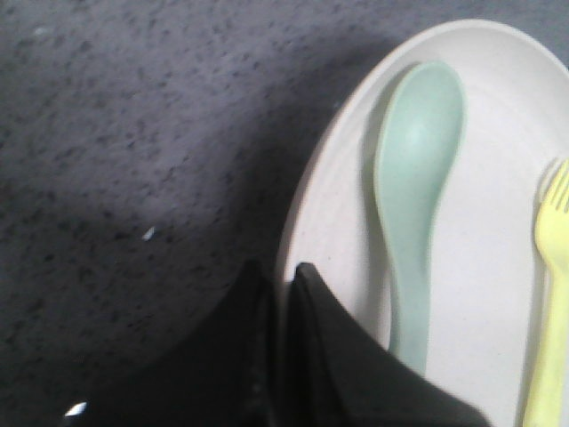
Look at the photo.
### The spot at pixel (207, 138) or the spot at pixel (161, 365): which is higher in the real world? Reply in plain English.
The one that's higher is the spot at pixel (161, 365).

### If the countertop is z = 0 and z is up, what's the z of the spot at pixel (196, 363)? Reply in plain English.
Measured up from the countertop, the spot at pixel (196, 363) is at 2.8 in.

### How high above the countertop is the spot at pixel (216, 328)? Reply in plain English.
Measured up from the countertop, the spot at pixel (216, 328) is at 2.4 in.

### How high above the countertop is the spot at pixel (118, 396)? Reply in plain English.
Relative to the countertop, the height of the spot at pixel (118, 396) is 3.0 in.

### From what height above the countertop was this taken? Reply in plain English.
The camera is 5.5 in above the countertop.

